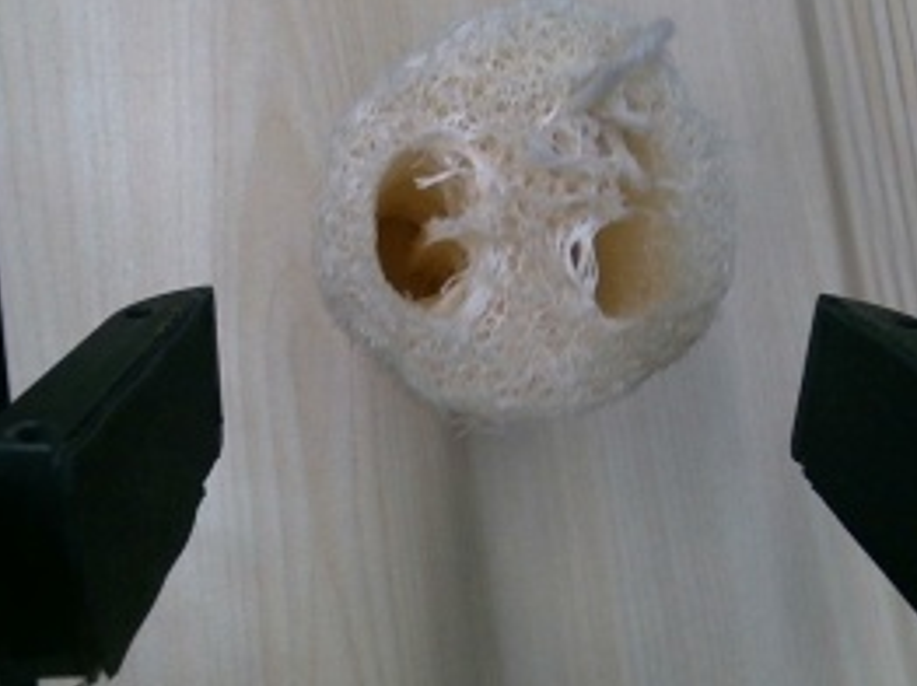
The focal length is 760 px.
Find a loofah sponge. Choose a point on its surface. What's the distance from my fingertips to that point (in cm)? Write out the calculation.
Where the fingertips would meet: pixel (493, 317), depth ≈ 11.2 cm
Loofah sponge: pixel (523, 246), depth ≈ 11.0 cm
Ahead = object depth − fingertip depth = 11.0 − 11.2 = -0.2 cm
Right of the fingertips ≈ 0.4 cm
Down from the fingertips ≈ -1.0 cm
Distance = √(ahead² + right² + down²) = √((-0.2)² + 0.4² + (-1.0)²) = 1.1 cm
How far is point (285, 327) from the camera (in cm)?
18.3
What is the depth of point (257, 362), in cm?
18.2
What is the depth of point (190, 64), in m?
0.187
